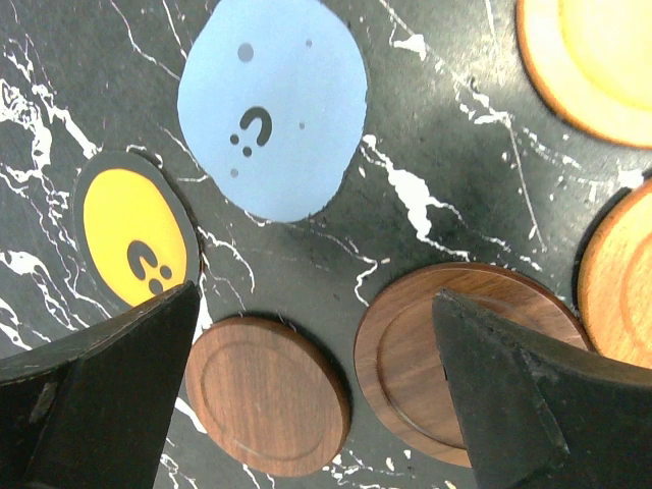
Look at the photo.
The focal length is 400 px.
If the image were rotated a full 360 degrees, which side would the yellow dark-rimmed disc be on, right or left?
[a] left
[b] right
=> [a] left
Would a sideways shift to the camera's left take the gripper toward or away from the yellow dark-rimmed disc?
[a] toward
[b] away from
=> [a] toward
